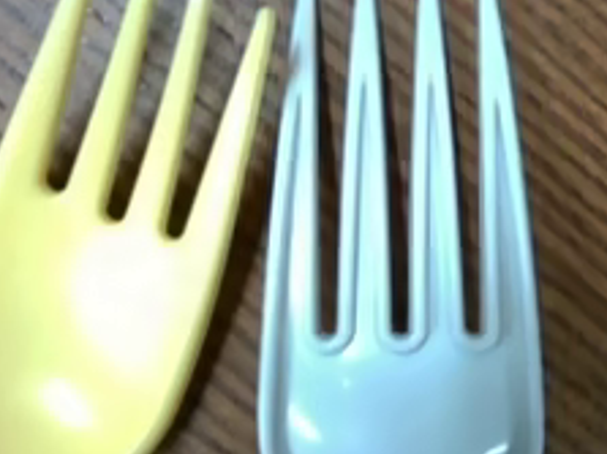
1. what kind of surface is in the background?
brown wood-grain surface
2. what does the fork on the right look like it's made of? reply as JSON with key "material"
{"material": "plastic"}
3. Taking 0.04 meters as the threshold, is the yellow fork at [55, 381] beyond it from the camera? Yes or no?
yes
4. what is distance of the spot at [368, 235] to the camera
Close to 0.09 meters.
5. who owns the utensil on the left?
can't tell from the photo
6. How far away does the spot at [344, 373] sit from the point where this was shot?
Approximately 0.09 meters.
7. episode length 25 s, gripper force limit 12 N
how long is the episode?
25 s
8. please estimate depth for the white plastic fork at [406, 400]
Roughly 0.09 meters.
